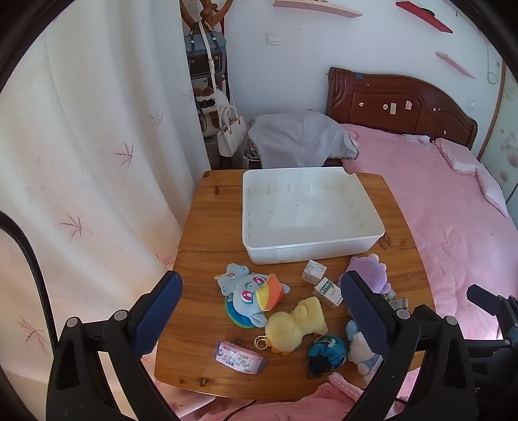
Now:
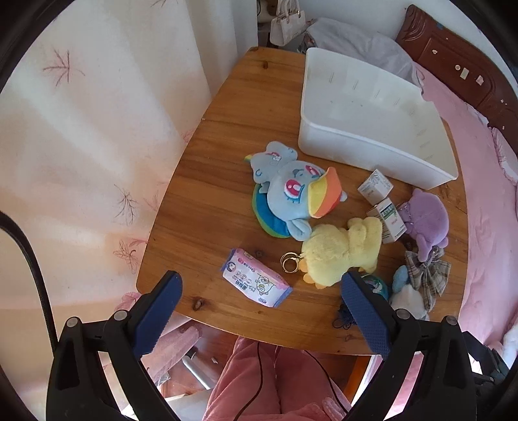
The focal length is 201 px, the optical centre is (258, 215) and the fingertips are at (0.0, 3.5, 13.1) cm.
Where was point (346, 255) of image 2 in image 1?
[295, 328]
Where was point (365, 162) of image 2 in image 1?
[301, 257]
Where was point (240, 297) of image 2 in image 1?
[231, 372]
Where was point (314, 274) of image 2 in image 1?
[278, 346]
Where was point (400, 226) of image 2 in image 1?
[339, 294]
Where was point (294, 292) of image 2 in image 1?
[268, 361]
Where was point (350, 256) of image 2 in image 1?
[300, 328]
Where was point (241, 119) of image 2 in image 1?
[206, 247]
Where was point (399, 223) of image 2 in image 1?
[338, 292]
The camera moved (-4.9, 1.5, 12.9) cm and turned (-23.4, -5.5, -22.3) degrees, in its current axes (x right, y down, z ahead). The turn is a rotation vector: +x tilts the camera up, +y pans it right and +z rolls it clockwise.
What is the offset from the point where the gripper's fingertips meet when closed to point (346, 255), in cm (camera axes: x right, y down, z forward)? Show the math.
In image 1: (295, 328)
Lens distortion: too large to triangulate
Depth by eye: about 21.4 cm
Right of the camera: about 10.2 cm
Down from the camera: about 4.7 cm
From the fingertips = (right, down, depth) - fingertips = (10.2, 4.7, 21.4) - (0.0, 3.5, 13.1) = (10.2, 1.2, 8.3) cm
Between the fingers? no
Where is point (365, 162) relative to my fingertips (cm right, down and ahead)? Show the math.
In image 1: (301, 257)
Lens distortion: too large to triangulate
Depth by eye: about 27.3 cm
Right of the camera: about 16.8 cm
Down from the camera: about -8.2 cm
From the fingertips = (right, down, depth) - fingertips = (16.8, -8.2, 27.3) - (0.0, 3.5, 13.1) = (16.8, -11.7, 14.2) cm
Between the fingers? no
